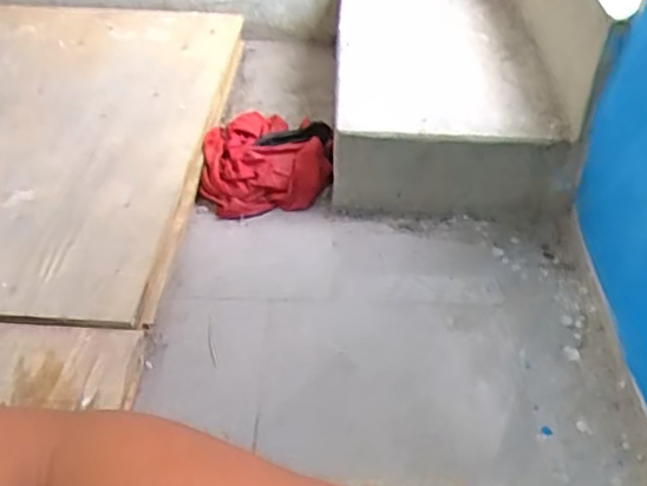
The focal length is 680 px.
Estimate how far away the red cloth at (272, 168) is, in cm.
139.8
